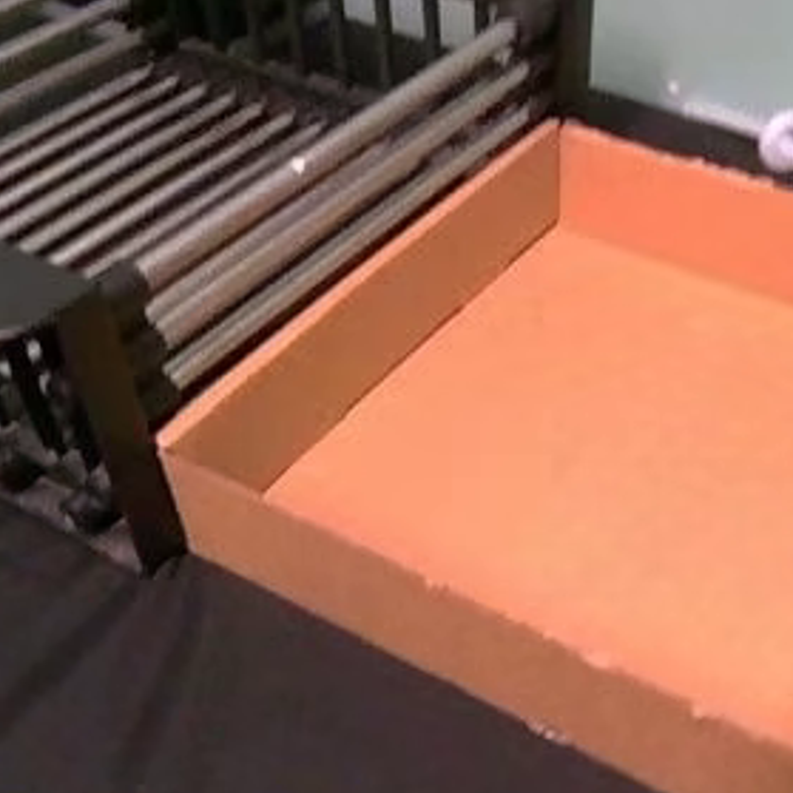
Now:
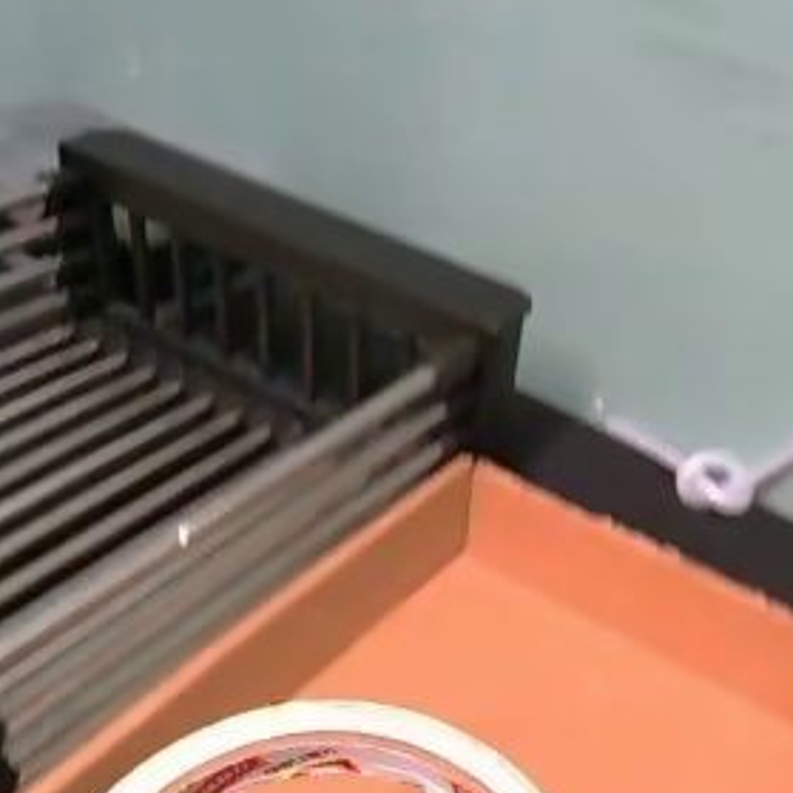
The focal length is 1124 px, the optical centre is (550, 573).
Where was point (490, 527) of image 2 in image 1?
[581, 189]
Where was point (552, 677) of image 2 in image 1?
[657, 321]
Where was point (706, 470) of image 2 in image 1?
[788, 131]
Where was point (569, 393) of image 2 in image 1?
[642, 84]
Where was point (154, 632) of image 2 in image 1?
[284, 262]
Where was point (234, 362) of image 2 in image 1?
[311, 78]
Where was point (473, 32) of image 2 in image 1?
out of view
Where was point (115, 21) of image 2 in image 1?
out of view
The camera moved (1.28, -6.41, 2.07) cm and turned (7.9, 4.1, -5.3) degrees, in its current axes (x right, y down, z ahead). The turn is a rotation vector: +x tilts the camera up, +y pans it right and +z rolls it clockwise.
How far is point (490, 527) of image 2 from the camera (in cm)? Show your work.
Match in image 1: (581, 189)
Lens distortion: small
Without the rotation = (581, 189) rotated by (-7.9, -4.1, 5.3) degrees = (528, 356)
Shift in y = 356 - 527 = -171 px
Pixels from centre = 356 - 573 = -217 px
Depth = (focal length * move down - pixels from centre * move ahead) / shift = (1124 * (-6.41) - (-217) * 2.07) / (-171) = (-7204.84 - (-449.19)) / (-171) = -6755.65 / (-171) = 39.5 cm
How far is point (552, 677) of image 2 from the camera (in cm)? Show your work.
Match in image 1: (657, 321)
Lens distortion: small
Without the rotation = (657, 321) rotated by (-7.9, -4.1, 5.3) degrees = (590, 487)
Shift in y = 487 - 677 = -190 px
Pixels from centre = 487 - 573 = -86 px
Depth = (focal length * move down - pixels from centre * move ahead) / shift = (1124 * (-6.41) - (-86) * 2.07) / (-190) = (-7204.84 - (-178.02)) / (-190) = -7026.82 / (-190) = 37.0 cm
